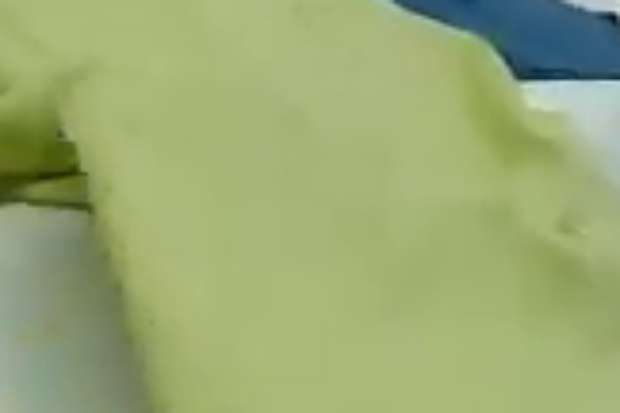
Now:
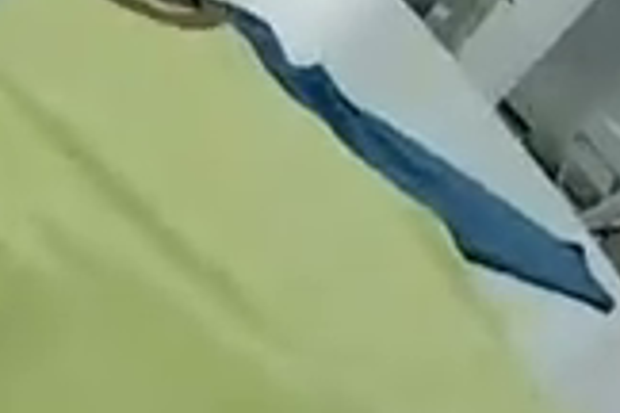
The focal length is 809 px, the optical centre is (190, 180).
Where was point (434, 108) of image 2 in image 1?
out of view
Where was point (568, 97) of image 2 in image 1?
out of view
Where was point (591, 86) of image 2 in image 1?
out of view
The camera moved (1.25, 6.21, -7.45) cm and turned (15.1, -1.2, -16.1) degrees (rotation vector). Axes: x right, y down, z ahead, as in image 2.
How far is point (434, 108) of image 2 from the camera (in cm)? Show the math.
Match in image 1: out of view, so can't triangulate
Depth: about 74.1 cm
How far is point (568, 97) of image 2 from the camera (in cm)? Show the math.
Match in image 1: out of view, so can't triangulate
Depth: about 494.3 cm
